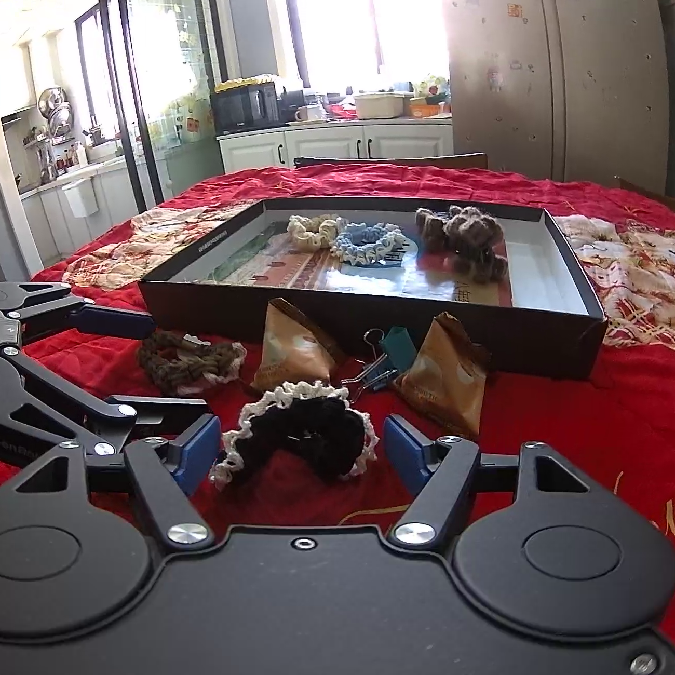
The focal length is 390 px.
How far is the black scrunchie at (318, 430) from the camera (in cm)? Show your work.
Physical size: about 4.9 cm
Edge pixels: (234, 442), (364, 438)
Apparent size = sqrt((364 - 234)^2 + (442 - 438)^2) = 130 px
Distance = focal length * physical size / apparent size = 390 * 4.9 / 130 = 14.7 cm
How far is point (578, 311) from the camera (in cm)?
20.4
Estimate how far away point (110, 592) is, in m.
0.038
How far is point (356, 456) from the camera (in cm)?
14.4
